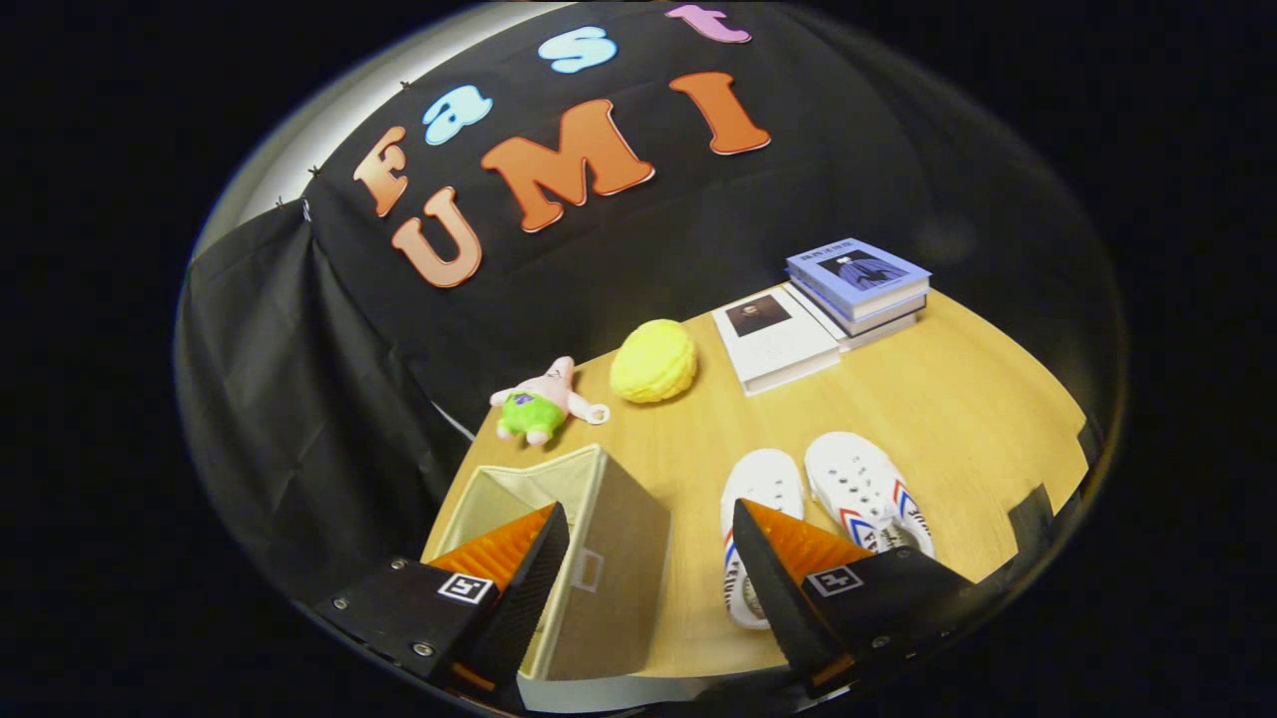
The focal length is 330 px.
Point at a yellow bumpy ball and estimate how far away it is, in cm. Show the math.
Location: (653, 365)
Edge pixels: (614, 360), (695, 360)
Size in pixels = 695 - 614 = 81 px
Real size ≈ 13.1 cm
Distance from the camera = focal length · real size / size in pixels = 330 · 13.1 / 81 = 53.4 cm
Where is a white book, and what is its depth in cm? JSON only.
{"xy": [782, 347], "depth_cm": 46.4}
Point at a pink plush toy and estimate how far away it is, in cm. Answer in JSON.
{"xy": [543, 400], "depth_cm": 58.2}
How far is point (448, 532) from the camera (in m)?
0.26
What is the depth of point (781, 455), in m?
0.31
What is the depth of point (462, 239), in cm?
71.1
